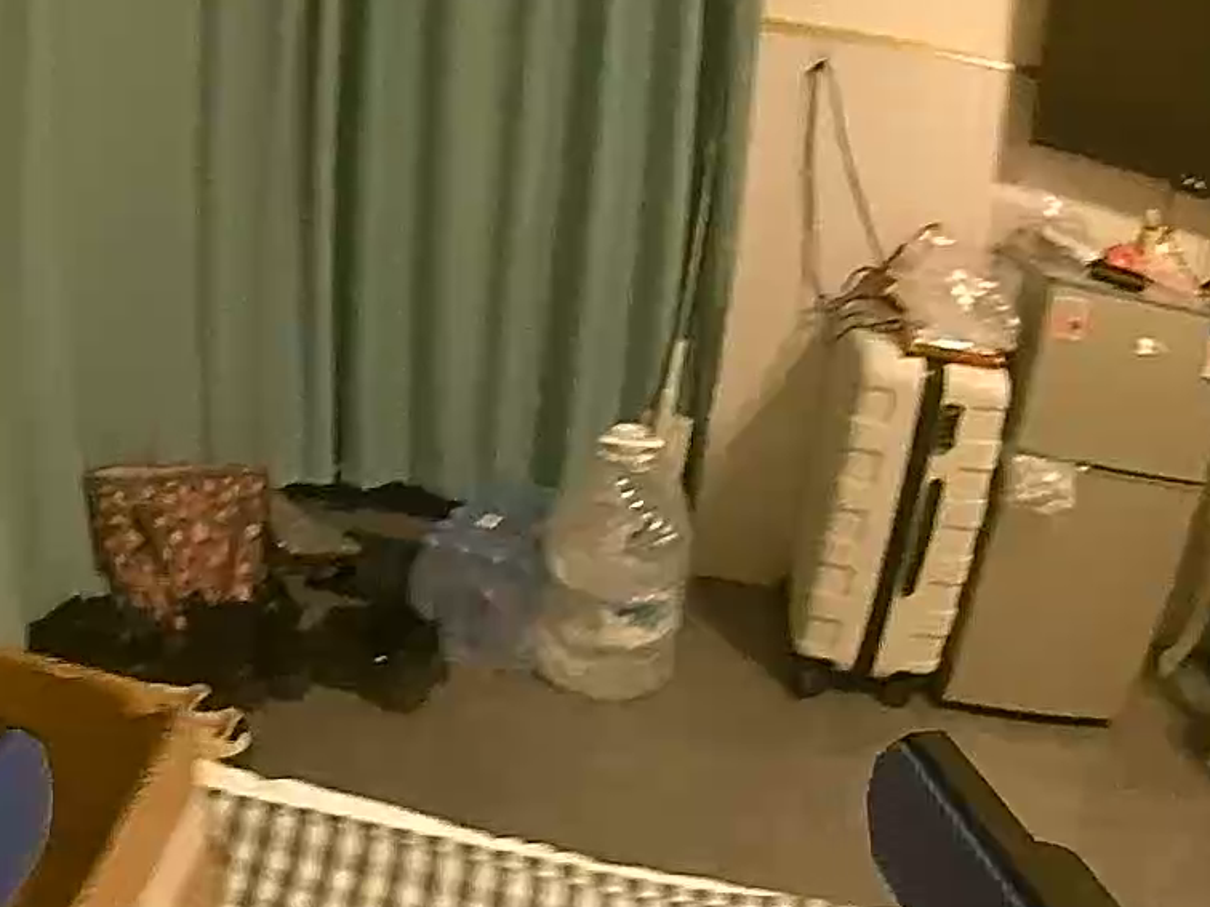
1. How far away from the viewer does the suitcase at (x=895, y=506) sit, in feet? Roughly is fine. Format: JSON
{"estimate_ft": 5}
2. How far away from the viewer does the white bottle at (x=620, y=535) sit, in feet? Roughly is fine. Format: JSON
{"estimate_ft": 5}
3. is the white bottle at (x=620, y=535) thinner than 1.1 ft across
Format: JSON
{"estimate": true}
